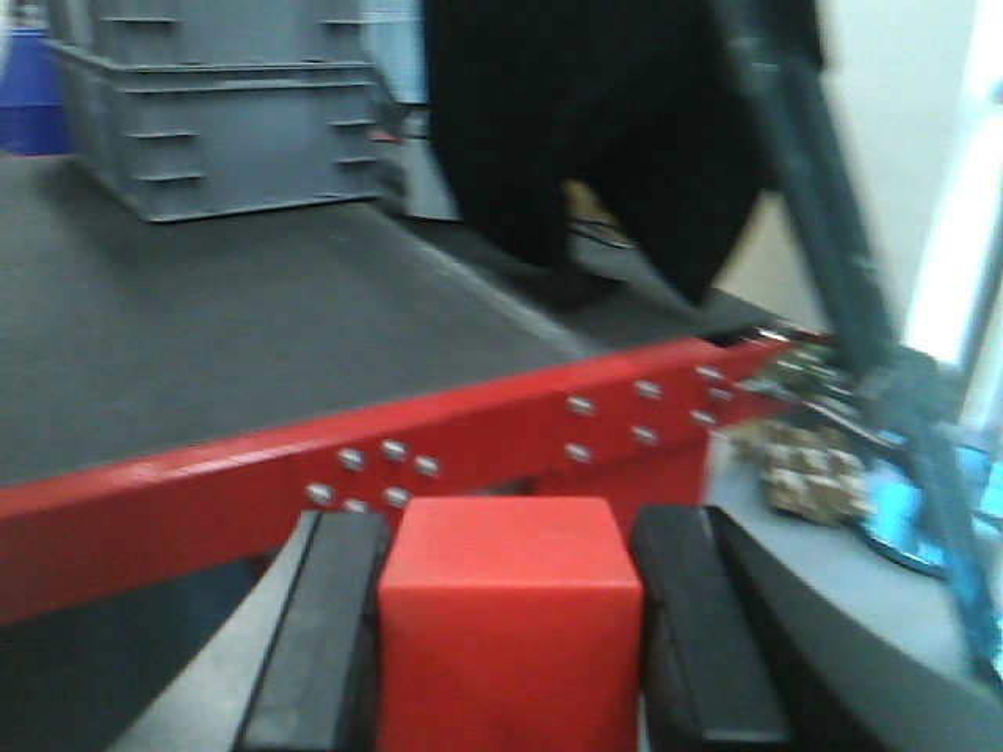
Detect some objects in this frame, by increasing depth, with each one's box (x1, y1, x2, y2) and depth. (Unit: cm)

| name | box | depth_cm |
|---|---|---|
| gray plastic crate | [47, 0, 365, 67] | 115.9 |
| gray plastic crate | [53, 45, 376, 221] | 124.7 |

